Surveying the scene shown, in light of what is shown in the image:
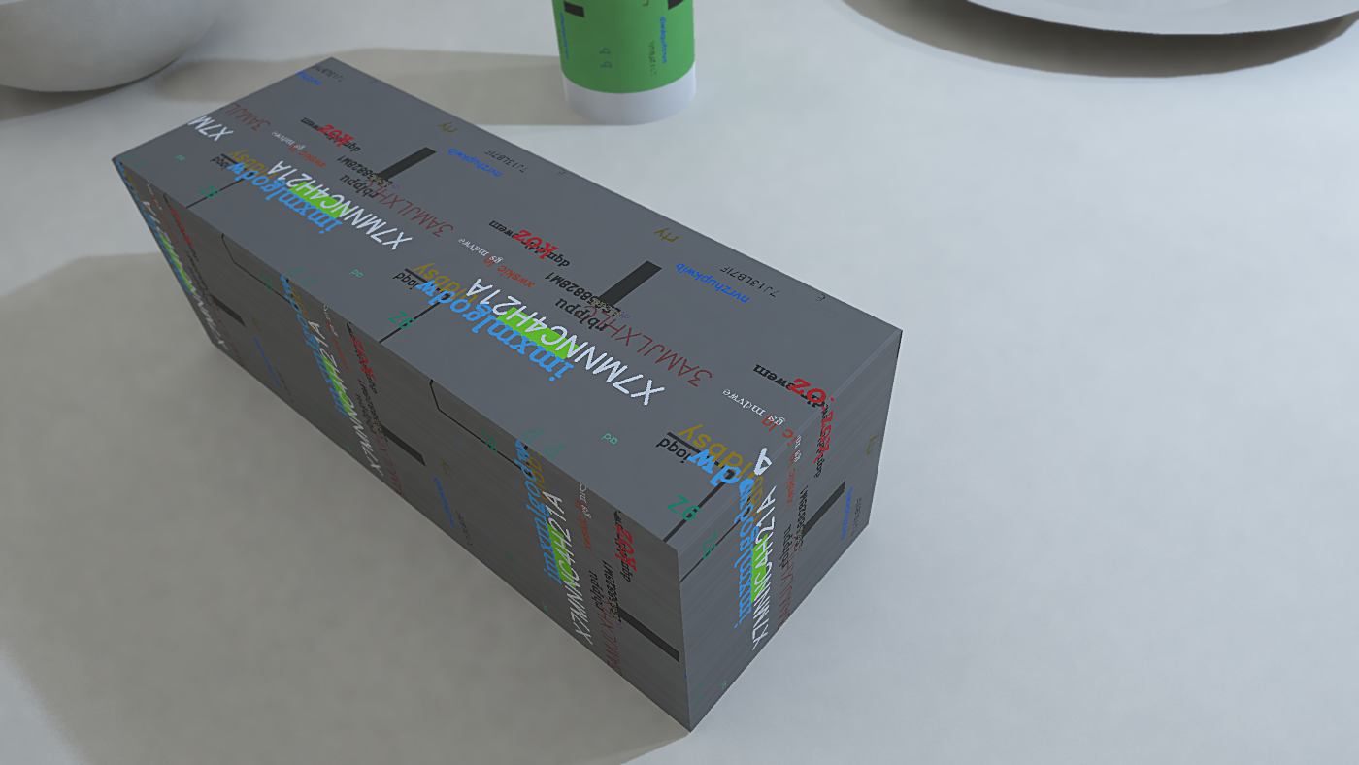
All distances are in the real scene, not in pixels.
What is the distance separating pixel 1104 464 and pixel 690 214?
0.557 ft

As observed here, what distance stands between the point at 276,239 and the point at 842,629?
169mm

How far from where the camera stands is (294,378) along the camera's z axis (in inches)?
10.43

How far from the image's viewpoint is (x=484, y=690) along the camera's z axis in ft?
0.728

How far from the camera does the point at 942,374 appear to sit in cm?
28.8

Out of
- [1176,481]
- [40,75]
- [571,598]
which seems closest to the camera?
[571,598]

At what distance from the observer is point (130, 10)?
0.391 meters

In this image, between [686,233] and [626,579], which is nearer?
[626,579]

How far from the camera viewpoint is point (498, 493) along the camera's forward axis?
205 mm

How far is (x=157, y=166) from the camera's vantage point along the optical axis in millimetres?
255

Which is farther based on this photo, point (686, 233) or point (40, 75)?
point (40, 75)

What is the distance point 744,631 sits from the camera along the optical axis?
209 mm

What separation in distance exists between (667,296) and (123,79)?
35.6cm

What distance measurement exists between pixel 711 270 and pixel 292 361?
0.122 metres

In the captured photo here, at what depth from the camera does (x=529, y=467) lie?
0.183 meters

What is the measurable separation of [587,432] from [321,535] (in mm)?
114

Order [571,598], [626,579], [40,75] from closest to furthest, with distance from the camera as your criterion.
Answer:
[626,579] < [571,598] < [40,75]

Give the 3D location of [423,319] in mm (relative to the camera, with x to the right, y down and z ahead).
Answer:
(-57, -14, 207)

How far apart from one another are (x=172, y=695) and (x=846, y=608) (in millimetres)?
165

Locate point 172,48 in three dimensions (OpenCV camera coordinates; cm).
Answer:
(-23.2, -15.3, 42.7)

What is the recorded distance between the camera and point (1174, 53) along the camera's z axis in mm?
422

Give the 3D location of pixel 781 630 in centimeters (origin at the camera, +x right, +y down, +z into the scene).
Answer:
(2.5, 6.1, 23.0)

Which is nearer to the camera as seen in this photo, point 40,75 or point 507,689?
point 507,689
